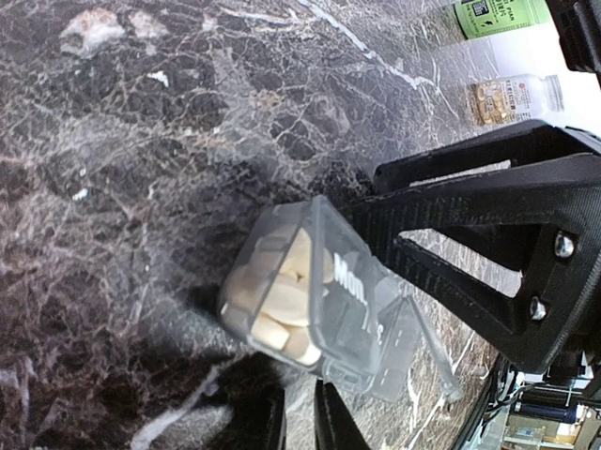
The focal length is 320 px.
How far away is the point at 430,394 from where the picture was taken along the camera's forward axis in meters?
0.191

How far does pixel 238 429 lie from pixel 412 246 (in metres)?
0.082

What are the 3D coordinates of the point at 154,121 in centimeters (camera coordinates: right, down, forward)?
(-3.4, -2.6, 7.1)

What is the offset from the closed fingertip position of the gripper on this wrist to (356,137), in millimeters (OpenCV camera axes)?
(24, -91, 35)

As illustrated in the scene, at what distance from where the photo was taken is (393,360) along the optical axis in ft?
0.336

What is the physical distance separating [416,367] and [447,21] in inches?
12.01

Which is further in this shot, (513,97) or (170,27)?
(513,97)

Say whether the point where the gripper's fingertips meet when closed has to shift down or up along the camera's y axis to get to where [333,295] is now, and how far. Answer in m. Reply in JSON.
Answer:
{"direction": "up", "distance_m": 0.036}

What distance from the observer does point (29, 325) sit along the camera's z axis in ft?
0.165

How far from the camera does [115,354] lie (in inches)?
2.50

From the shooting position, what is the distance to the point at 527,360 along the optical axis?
7.2 centimetres

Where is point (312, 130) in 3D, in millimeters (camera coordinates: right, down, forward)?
(7, -33, 109)

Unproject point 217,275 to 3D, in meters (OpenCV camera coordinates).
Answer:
(-0.020, 0.013, 0.084)

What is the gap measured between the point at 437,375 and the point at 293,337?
177 millimetres

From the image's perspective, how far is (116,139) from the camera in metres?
0.065

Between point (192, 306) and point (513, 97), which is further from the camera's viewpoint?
point (513, 97)

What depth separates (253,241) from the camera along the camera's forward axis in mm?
84

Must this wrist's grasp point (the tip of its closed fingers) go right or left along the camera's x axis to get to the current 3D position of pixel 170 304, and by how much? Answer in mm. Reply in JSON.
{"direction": "left", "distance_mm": 33}

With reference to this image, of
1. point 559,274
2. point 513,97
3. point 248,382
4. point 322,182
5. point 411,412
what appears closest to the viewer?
point 559,274

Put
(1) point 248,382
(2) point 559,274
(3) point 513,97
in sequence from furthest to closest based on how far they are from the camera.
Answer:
1. (3) point 513,97
2. (1) point 248,382
3. (2) point 559,274

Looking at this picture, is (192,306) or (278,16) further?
(278,16)

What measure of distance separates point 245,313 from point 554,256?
80 millimetres

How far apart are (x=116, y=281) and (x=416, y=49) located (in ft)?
0.695

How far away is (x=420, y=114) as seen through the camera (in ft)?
0.572

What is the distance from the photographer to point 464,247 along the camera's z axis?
225 millimetres

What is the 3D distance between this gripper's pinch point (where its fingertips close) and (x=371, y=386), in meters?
0.023

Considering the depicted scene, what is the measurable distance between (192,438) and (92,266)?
0.055m
